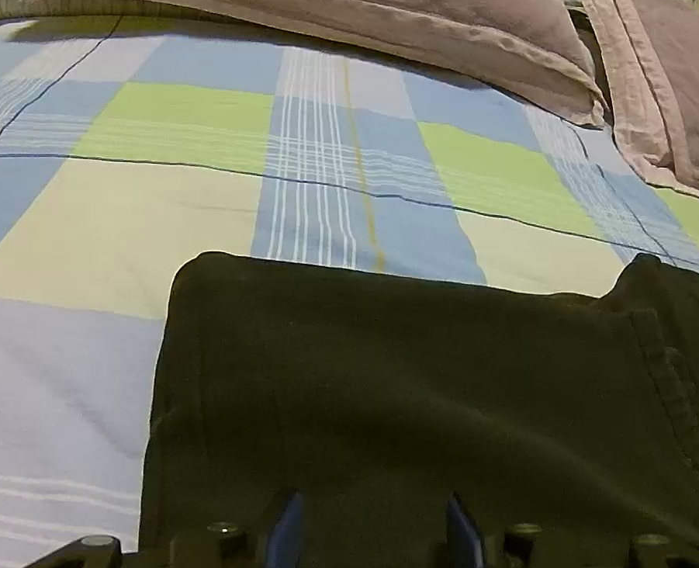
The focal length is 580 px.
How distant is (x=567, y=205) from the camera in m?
0.504

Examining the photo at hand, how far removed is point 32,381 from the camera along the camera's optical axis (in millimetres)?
220

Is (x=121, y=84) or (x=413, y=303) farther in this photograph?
(x=121, y=84)

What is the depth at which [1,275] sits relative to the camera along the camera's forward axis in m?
0.269

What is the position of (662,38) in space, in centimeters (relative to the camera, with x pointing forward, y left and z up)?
(72.5, -44.6, 37.9)

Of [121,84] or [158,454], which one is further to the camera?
[121,84]

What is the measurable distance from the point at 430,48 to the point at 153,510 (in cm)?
63.6

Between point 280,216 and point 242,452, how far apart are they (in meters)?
0.210

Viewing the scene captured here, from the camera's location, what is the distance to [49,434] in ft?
0.661

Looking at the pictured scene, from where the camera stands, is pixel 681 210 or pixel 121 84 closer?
pixel 121 84

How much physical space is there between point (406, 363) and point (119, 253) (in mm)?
173

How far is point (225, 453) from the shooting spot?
0.185 metres

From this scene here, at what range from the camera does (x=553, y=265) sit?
408mm

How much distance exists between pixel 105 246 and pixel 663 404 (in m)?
0.303

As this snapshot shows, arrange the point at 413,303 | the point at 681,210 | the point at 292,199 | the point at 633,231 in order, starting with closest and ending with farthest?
the point at 413,303 → the point at 292,199 → the point at 633,231 → the point at 681,210

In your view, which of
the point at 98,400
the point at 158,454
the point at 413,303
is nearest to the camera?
the point at 158,454

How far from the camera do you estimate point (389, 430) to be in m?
0.194

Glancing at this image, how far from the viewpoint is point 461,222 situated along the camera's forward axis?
424mm

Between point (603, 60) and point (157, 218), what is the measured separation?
681 millimetres

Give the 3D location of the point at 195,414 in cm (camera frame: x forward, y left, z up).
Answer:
(19.6, 5.4, -4.4)

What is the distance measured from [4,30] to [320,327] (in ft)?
2.212

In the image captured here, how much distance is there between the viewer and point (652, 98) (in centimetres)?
68.0

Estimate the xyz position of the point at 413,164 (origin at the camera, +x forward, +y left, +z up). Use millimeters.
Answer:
(484, -52, 101)
